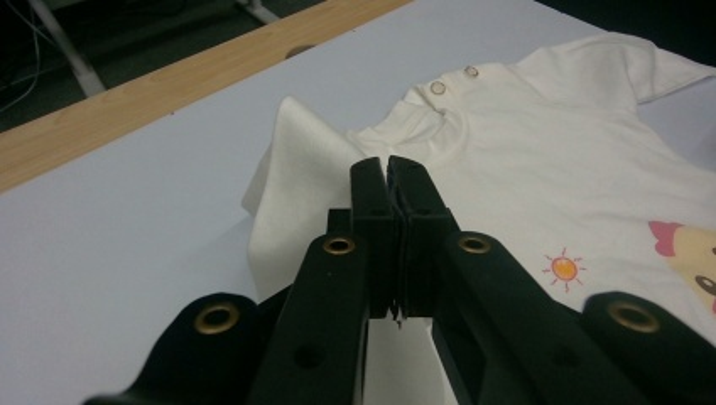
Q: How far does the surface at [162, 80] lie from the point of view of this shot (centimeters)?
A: Approx. 35.7 cm.
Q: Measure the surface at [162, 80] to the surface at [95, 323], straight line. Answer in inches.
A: Approx. 9.8 in.
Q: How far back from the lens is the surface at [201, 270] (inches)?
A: Approx. 8.6 in.
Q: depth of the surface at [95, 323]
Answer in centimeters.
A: Approx. 20.0 cm.
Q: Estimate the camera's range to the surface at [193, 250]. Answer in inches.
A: Approx. 8.9 in.
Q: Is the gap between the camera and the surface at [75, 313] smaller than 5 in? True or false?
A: False.
